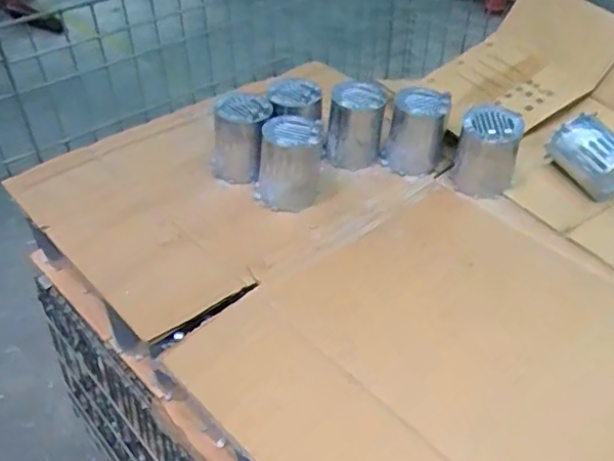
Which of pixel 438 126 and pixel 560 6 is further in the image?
pixel 560 6

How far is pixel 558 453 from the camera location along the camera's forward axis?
0.612m

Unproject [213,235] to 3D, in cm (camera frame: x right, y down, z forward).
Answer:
(-13.1, 0.6, 82.8)

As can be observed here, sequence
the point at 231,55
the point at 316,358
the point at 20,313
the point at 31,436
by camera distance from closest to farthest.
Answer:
1. the point at 316,358
2. the point at 231,55
3. the point at 31,436
4. the point at 20,313

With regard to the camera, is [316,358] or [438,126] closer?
[316,358]

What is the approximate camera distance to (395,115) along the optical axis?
0.897m

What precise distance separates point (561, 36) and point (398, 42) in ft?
1.409

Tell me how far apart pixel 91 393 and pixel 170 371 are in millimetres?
588

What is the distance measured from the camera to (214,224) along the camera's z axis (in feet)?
2.752

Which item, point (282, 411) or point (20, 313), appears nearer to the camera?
point (282, 411)

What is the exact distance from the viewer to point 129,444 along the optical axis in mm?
1136

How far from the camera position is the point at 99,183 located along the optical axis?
88.6 centimetres

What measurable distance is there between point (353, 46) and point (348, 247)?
0.718 meters

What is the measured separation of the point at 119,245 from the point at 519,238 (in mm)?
560

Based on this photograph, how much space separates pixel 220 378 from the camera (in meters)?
0.662

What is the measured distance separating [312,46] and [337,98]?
0.442 m

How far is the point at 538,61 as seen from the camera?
108.2 cm

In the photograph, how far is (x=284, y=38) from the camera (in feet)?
4.019

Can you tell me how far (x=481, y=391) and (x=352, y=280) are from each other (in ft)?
0.671

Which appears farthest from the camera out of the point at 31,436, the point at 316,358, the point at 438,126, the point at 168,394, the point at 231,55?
the point at 31,436

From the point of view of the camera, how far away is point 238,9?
1099 millimetres

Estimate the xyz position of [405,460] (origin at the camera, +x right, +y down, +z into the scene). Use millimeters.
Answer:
(101, 234, 604)

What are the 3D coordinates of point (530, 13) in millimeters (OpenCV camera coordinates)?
(413, -400, 1095)
